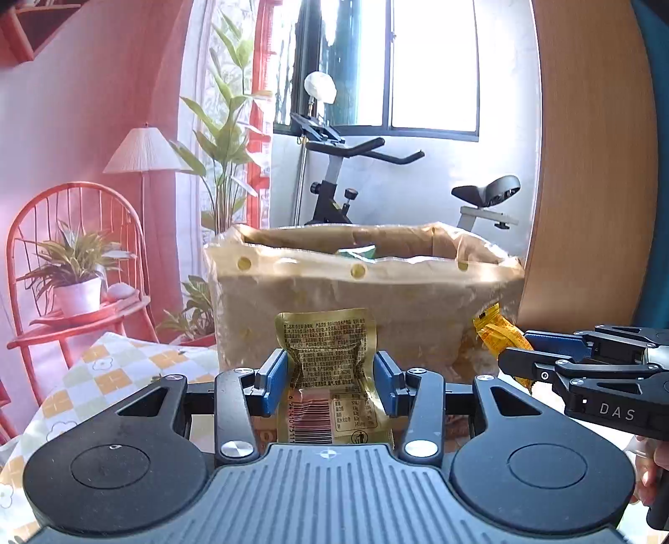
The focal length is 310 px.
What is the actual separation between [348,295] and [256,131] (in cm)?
93.8

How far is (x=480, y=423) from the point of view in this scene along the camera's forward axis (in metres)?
0.07

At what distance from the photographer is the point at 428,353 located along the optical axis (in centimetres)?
27.5

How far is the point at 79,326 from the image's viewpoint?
621 mm

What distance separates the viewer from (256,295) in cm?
23.5

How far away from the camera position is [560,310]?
1.853ft

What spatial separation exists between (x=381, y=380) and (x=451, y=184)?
127.2cm

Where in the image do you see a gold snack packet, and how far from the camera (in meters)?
[330, 360], 0.149 meters

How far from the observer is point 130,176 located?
2.162 ft

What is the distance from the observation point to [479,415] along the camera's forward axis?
2.97 inches

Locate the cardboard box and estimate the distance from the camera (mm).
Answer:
(418,300), 250 mm

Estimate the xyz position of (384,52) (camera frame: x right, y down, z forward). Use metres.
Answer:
(0.294, -1.239, 1.323)

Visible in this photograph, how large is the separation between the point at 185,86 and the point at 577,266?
1103 mm

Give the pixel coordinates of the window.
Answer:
(430, 63)

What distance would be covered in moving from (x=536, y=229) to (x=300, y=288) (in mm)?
597

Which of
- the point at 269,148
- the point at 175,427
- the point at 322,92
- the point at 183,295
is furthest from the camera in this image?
the point at 322,92

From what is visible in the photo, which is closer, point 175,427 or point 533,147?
point 175,427

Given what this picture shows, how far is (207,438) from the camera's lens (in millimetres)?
322

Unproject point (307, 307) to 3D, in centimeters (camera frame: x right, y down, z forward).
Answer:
(-1.7, 1.9, 24.2)

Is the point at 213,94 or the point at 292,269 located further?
the point at 213,94
